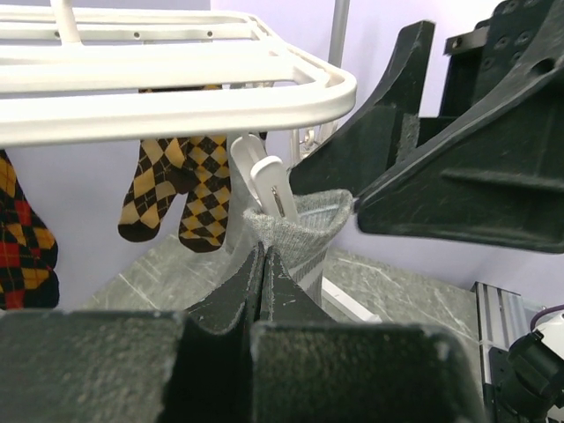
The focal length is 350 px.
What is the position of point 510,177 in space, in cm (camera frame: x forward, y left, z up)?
(12.2, -8.2, 1.3)

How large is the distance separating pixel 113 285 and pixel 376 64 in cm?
67.7

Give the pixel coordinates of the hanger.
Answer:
(176, 111)

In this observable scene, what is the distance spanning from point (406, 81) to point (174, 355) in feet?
0.637

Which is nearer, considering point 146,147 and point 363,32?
point 146,147

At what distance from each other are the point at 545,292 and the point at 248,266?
87.1 cm

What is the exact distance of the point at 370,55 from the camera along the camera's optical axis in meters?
0.658

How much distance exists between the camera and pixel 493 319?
70.0 centimetres

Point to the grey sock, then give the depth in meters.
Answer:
(294,231), 0.146 meters

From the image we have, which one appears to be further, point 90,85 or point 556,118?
point 90,85

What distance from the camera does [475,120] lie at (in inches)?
4.60

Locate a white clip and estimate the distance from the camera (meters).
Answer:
[269,187], 0.141 meters

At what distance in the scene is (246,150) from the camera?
144 millimetres

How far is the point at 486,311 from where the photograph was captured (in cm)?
71.7

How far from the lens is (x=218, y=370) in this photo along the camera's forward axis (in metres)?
0.049

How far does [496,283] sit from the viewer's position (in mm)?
777

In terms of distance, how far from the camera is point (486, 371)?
59.3cm

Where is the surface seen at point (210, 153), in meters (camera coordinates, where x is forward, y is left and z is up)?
(0.486, 0.099, 0.084)

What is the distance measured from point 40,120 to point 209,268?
0.663 m

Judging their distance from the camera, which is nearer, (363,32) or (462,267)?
(363,32)
